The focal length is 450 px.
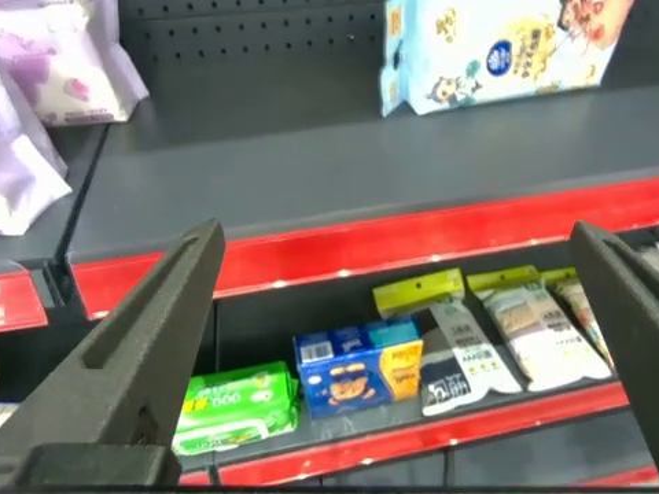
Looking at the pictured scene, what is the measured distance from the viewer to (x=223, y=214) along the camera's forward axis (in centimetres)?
34.0

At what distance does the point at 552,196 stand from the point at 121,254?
32.1cm

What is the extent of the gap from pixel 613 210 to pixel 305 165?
25.6cm

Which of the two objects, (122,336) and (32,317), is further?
(32,317)

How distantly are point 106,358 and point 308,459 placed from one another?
1.990 feet

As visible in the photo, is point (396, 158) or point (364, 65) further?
point (364, 65)

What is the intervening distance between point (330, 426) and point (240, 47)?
51.1 cm

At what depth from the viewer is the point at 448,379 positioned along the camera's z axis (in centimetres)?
63.5

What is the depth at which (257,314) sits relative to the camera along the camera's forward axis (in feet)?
2.66

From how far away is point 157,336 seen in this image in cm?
9.0

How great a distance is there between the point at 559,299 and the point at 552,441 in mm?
411

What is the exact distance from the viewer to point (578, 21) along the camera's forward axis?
1.279ft

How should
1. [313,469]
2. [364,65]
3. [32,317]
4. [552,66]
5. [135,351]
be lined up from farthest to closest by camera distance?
[313,469] → [364,65] → [552,66] → [32,317] → [135,351]

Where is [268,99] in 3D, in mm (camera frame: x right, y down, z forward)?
(-62, -153, 474)

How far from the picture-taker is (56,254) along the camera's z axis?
334 mm

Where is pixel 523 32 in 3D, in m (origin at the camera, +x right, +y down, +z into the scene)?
(0.172, -0.190, 0.385)

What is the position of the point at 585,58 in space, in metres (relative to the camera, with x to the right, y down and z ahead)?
(0.250, -0.184, 0.418)

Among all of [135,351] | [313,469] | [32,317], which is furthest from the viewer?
[313,469]

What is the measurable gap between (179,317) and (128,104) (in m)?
0.43

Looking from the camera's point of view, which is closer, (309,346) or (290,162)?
(290,162)

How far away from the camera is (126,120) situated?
46.0cm

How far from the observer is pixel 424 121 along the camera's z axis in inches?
16.51

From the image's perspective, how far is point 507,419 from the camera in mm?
651
